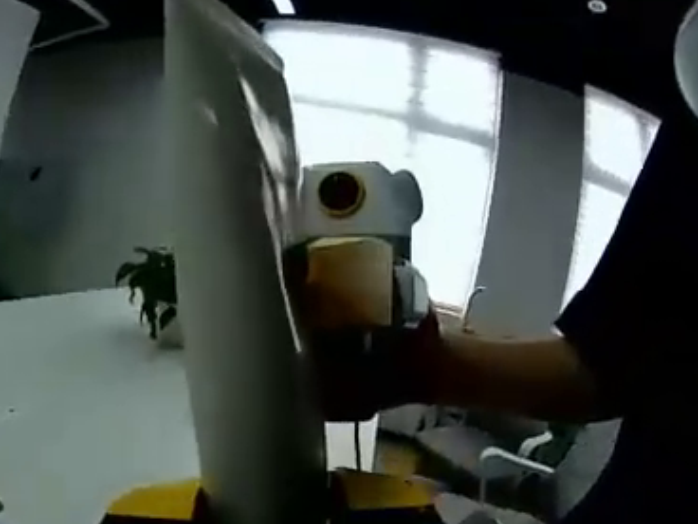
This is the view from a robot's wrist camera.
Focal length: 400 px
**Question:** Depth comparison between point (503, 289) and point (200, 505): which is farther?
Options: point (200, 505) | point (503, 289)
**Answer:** point (503, 289)

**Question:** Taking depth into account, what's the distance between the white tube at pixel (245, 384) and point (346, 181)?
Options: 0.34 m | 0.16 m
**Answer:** 0.16 m

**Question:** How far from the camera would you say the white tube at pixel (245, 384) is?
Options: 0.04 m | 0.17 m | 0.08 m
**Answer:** 0.08 m

